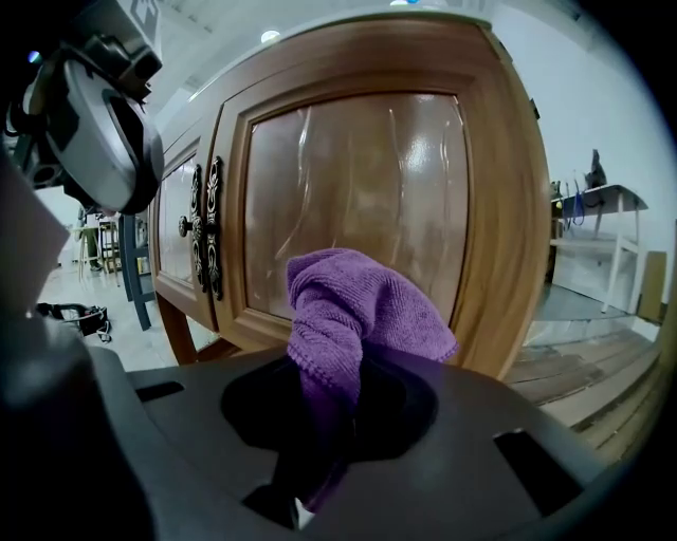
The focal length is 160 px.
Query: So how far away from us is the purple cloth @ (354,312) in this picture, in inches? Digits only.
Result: 3.4
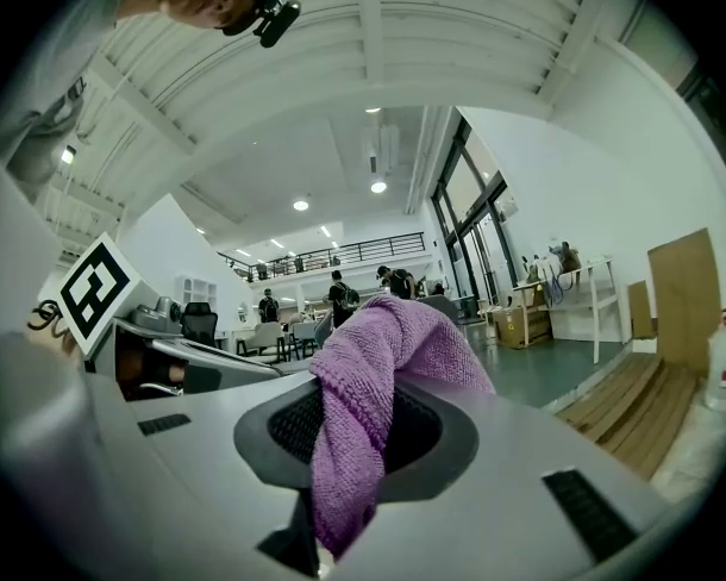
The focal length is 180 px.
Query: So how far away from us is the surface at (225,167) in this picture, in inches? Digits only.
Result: 137.5
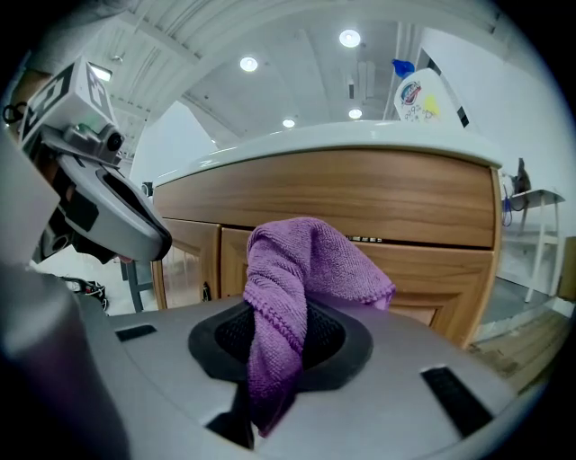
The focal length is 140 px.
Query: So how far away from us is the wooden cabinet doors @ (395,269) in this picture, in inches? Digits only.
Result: 3.2
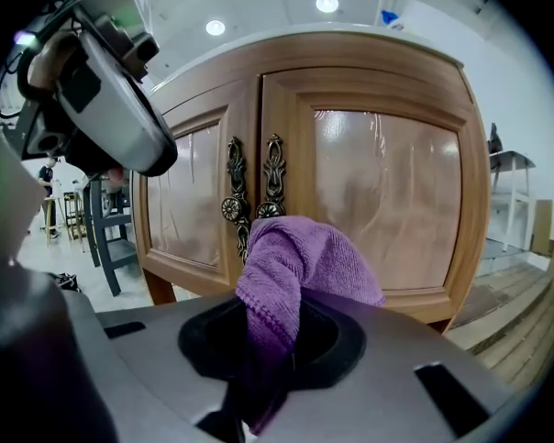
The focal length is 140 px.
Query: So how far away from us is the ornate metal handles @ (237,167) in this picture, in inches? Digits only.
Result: 5.0
